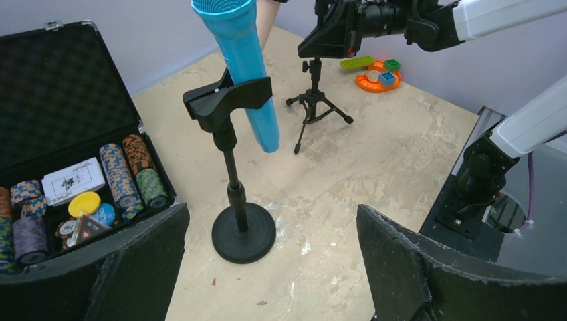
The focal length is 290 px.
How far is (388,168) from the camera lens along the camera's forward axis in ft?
1.98

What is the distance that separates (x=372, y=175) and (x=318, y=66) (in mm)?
242

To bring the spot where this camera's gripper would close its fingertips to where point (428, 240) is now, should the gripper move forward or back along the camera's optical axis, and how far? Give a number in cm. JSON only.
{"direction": "back", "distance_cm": 5.2}

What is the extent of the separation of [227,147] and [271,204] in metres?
0.25

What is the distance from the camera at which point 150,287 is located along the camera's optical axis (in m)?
0.10

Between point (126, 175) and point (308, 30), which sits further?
point (308, 30)

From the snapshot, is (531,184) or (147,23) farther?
(147,23)

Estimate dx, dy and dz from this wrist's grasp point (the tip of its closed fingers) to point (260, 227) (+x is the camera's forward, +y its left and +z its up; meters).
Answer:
(0.344, 0.039, -0.085)

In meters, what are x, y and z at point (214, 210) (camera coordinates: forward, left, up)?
(0.524, 0.135, -0.086)

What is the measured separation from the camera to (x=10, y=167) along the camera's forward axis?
1.676ft

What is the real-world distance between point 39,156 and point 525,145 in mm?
821

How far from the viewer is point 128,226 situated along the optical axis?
45.4 cm

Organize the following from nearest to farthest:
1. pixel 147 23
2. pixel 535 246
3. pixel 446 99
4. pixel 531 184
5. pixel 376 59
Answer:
pixel 535 246 → pixel 531 184 → pixel 147 23 → pixel 446 99 → pixel 376 59

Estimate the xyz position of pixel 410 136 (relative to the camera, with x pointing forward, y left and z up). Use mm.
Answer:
(665, -284, 63)

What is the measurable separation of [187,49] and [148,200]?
0.51m

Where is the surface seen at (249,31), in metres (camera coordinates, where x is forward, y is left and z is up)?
(0.226, 0.030, 0.104)

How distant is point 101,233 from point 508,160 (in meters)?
0.65

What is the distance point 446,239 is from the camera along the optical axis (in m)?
0.50

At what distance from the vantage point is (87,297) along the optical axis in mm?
71

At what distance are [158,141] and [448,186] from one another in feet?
2.02

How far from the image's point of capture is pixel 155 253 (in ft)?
0.35

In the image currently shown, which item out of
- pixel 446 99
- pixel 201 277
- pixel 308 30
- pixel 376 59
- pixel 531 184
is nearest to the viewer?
pixel 201 277

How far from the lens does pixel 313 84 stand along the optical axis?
1.875 feet

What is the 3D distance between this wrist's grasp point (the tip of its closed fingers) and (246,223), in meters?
0.33

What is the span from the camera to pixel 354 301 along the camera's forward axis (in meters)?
0.44

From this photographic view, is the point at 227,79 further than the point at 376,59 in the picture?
No

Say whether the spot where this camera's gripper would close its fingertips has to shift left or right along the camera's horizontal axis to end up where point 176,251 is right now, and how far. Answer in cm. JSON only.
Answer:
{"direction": "left", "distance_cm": 4.2}
